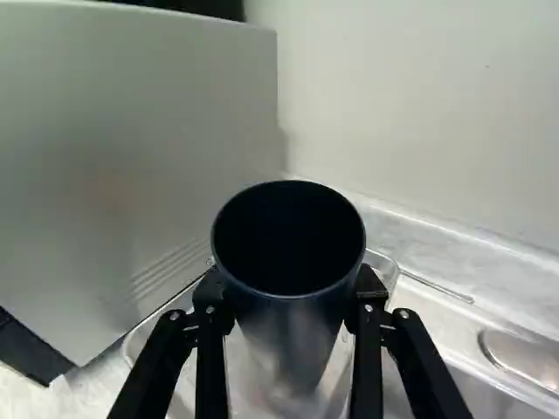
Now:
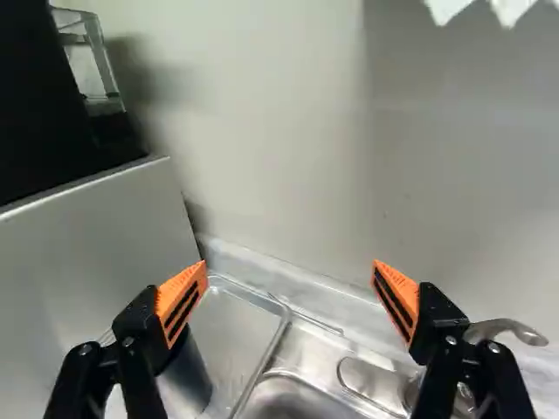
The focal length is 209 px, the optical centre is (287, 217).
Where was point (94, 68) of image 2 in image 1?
out of view
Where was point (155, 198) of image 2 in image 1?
[251, 82]
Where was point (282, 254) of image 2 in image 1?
[389, 191]
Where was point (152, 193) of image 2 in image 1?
[249, 71]
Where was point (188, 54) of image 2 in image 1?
out of view
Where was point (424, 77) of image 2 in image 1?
out of view
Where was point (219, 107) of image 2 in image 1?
out of view
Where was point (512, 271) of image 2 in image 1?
out of view
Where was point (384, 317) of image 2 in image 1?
[553, 278]
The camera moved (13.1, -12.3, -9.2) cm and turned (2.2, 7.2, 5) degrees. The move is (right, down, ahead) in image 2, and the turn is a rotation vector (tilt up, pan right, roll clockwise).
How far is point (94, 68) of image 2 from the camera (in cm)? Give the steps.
Match in image 1: out of view, so can't triangulate
Depth ≈ 30.7 cm
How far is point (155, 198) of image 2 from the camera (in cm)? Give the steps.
Match in image 1: (251, 82)
Lens distortion: small
Corrected for the turn = (251, 82) rotated by (-2.2, -7.2, -5) degrees = (213, 94)
Shift in y = 94 - 198 = -104 px
Pixels from centre = 94 - 217 = -123 px
Depth = (focal length * move down - pixels from centre * move ahead) / shift = (209 * (-12.3) - (-123) * (-9.2)) / (-104) = (-2570.7 - 1131.6) / (-104) = -3702.3 / (-104) = 35.6 cm
